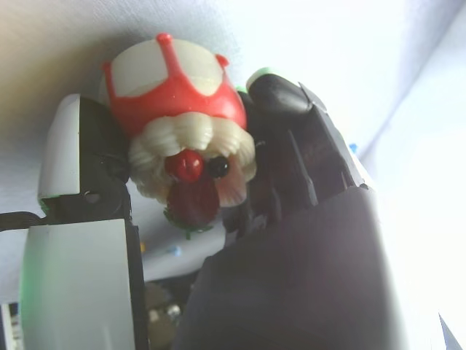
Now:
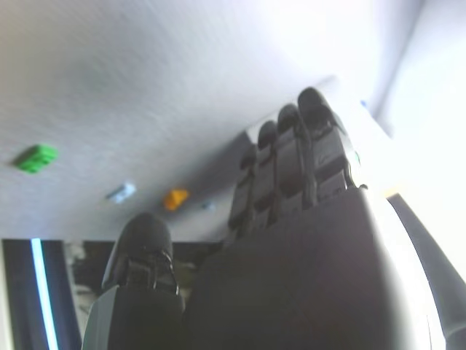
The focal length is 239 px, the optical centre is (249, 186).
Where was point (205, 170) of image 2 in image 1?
[165, 223]
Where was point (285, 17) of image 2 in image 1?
[270, 60]
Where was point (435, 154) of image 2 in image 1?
[431, 208]
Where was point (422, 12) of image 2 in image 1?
[435, 56]
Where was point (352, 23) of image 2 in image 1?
[356, 68]
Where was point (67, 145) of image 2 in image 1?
out of view
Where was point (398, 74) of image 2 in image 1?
[396, 119]
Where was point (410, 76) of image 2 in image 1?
[410, 124]
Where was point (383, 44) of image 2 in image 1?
[386, 89]
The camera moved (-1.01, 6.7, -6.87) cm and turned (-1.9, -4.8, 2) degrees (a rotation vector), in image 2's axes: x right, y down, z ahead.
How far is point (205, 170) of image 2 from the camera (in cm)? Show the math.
Same point in image 1: (165, 223)
Lens distortion: small
Corrected for the turn = (165, 223) rotated by (1.9, 4.8, -2) degrees = (188, 217)
Disparity in y = 217 - 170 = 47 px
Pixels from centre = 217 - 186 = 31 px
Depth = (focal length * move down - pixels from centre * move ahead) / disparity = (239 * 6.7 - 31 * (-6.87)) / 47 = (1601.3 - (-212.97)) / 47 = 1814.27 / 47 = 38.6 cm
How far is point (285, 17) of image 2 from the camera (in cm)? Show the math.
Same point in image 1: (270, 60)
Lens distortion: small
Corrected for the turn = (270, 60) rotated by (1.9, 4.8, -2) degrees = (286, 47)
Disparity in y = 47 - 17 = 30 px
Pixels from centre = 47 - 186 = -139 px
Depth = (focal length * move down - pixels from centre * move ahead) / disparity = (239 * 6.7 - (-139) * (-6.87)) / 30 = (1601.3 - 954.93) / 30 = 646.37 / 30 = 21.5 cm
